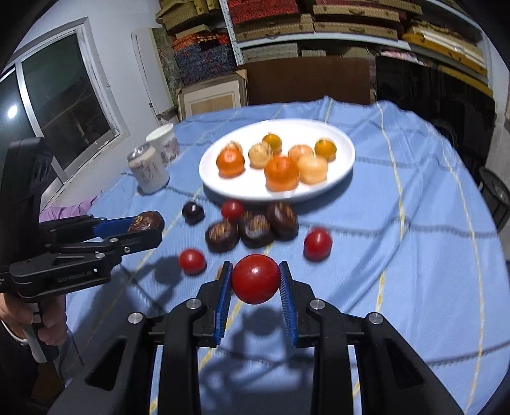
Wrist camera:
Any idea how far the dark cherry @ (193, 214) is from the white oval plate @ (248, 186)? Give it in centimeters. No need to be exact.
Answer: Roughly 9 cm.
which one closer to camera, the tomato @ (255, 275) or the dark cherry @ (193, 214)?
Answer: The tomato, I think.
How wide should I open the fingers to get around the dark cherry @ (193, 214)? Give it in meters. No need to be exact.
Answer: Maybe 0.03 m.
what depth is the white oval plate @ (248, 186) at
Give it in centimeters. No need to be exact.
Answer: Somewhere near 29 cm.
